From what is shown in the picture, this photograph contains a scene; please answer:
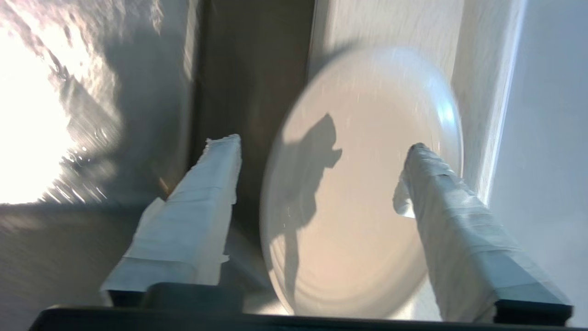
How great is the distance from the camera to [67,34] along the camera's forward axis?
0.296 m

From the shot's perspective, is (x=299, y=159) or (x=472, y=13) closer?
(x=299, y=159)

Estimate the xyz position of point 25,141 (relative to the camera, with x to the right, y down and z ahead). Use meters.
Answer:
(-0.259, -0.024, 0.281)

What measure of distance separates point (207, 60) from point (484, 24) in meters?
0.291

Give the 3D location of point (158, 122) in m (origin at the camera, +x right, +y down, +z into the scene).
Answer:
(-0.159, -0.051, 0.343)

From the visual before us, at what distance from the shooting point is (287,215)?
18.7 centimetres

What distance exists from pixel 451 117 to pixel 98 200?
354 millimetres

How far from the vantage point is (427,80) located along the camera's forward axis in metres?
0.231

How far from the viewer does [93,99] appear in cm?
30.8

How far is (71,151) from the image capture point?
0.300m

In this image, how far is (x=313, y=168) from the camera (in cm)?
19.6

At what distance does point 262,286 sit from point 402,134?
16.0cm

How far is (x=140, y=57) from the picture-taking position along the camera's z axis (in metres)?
0.329

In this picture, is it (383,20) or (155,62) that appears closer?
(383,20)

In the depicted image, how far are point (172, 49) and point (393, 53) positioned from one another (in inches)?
10.20

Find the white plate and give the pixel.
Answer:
(363, 221)

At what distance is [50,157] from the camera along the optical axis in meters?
0.291
